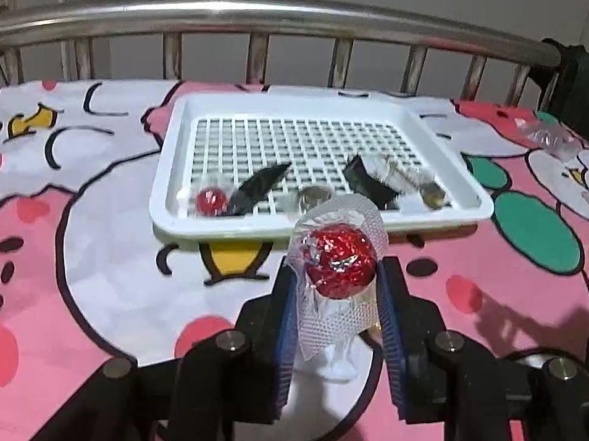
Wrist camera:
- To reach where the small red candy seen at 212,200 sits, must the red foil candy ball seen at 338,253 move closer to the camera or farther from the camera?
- Farther.
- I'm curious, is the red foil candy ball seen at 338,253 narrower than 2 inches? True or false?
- True.
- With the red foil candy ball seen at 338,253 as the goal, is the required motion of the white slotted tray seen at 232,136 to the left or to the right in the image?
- Right.
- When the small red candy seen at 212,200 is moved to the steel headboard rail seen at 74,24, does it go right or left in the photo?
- Left.
